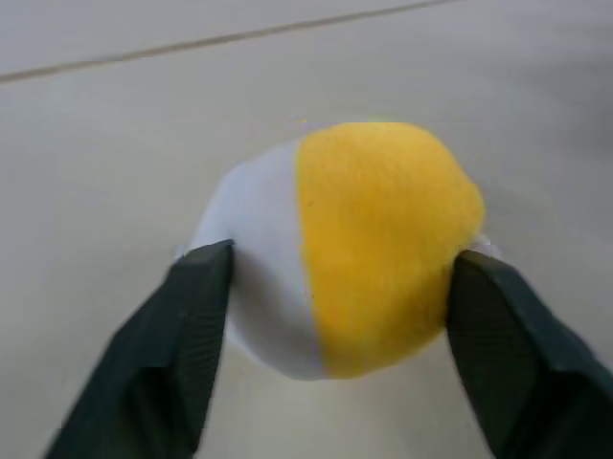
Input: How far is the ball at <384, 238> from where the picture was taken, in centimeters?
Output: The depth is 8.5 centimeters.
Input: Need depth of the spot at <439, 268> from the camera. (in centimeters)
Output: The spot at <439, 268> sits about 8.6 centimeters away.
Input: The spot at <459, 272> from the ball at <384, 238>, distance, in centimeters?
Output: Around 1.8 centimeters, point to point.
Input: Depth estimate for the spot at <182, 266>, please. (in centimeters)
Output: Approximately 7.7 centimeters.
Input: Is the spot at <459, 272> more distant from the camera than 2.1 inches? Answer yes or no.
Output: Yes.
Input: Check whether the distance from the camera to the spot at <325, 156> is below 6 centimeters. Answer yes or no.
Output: No.
